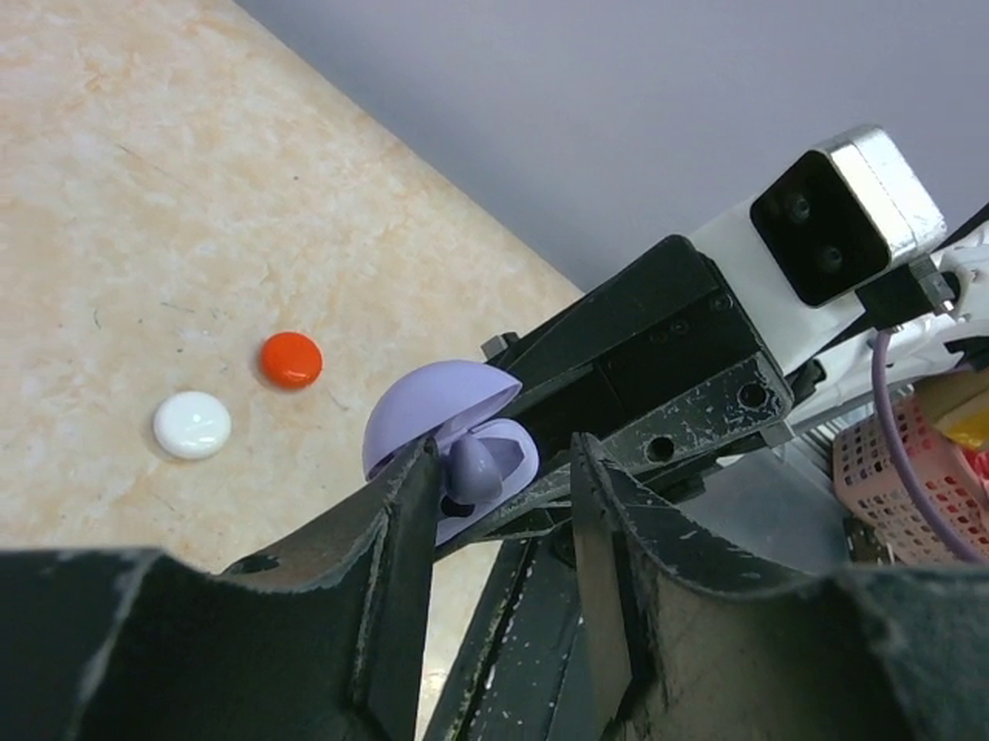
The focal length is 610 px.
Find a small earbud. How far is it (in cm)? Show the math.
Position in the image: (475, 474)
Endpoints: (475, 439), (475, 504)
Apparent span = 504 - 439 = 65 px
Physical span ≈ 1.6 cm
Depth = focal length · physical span / apparent span = 610 · 1.6 / 65 = 15.0 cm
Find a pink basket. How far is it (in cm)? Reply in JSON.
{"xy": [870, 490], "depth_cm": 82.1}
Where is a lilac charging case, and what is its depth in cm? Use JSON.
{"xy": [448, 400], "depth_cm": 14.3}
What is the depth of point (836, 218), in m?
0.17
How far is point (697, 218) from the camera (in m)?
0.72
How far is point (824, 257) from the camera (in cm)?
18.1
